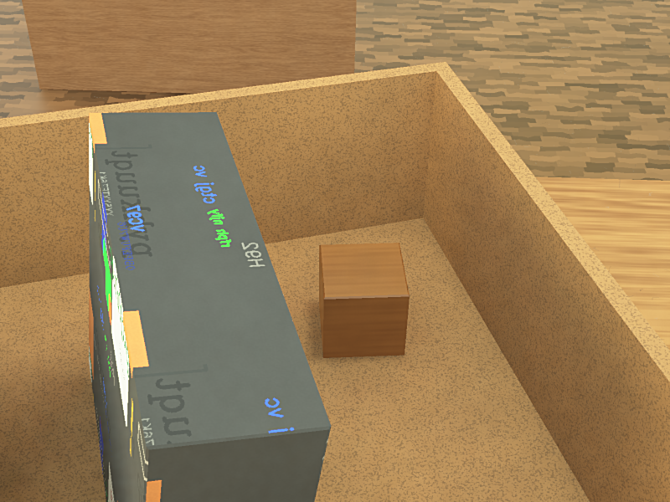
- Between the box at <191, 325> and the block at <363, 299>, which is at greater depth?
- The block.
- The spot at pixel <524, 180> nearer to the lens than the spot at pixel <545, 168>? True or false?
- True.
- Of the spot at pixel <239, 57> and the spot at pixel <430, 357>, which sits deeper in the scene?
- The spot at pixel <239, 57>.
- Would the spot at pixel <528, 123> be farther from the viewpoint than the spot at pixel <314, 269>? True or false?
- True.
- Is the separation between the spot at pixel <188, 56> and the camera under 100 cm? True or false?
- False.
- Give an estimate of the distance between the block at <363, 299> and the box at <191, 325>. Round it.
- 21 cm.
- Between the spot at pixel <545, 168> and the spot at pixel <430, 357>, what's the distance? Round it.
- 171 cm.
